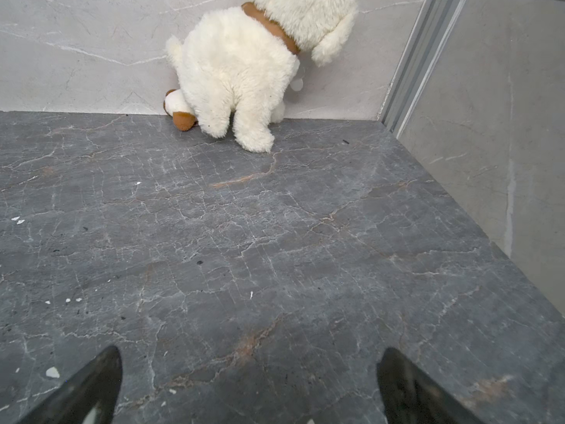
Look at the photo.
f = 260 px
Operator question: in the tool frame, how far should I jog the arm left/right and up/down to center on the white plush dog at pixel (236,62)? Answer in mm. It's 24 millimetres left and 95 millimetres up in the gripper's frame.
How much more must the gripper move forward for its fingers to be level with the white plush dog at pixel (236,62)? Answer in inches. 10.5 inches from the fingertips.
